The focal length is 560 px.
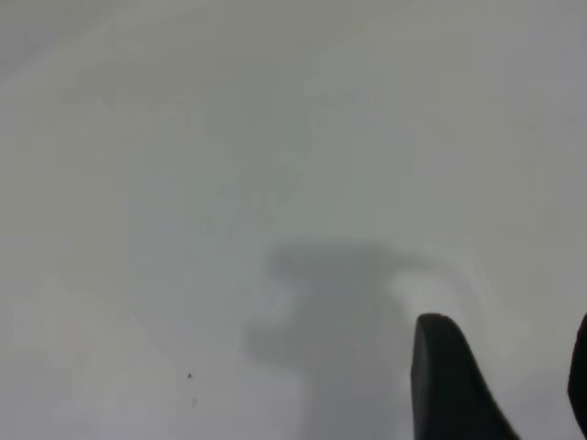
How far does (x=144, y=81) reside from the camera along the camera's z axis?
0.495m

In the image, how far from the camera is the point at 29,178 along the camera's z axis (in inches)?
19.62

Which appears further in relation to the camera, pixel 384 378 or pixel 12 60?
pixel 12 60

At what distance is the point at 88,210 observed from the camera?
1.609 feet

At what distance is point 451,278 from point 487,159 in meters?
0.100

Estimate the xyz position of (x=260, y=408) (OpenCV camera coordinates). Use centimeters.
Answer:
(-3.2, 14.9, 46.2)

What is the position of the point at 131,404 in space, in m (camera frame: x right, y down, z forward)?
(-0.140, 0.149, 0.473)

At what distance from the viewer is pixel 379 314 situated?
18.00 inches

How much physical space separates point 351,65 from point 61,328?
1.093ft

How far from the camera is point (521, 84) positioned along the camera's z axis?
0.458 m

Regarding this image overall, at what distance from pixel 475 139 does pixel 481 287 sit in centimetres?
12.0

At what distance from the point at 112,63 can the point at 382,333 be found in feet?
1.084

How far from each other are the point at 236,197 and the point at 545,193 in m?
0.250

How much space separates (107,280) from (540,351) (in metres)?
0.358

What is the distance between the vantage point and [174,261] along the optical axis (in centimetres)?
47.9

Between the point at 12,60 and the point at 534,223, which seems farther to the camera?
the point at 12,60

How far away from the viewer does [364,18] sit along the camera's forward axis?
478mm

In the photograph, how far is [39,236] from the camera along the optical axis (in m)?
0.493

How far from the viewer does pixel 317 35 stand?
0.481 m

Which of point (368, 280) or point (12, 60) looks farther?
point (12, 60)

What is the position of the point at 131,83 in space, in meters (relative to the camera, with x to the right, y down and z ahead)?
(-0.147, -0.125, 0.496)
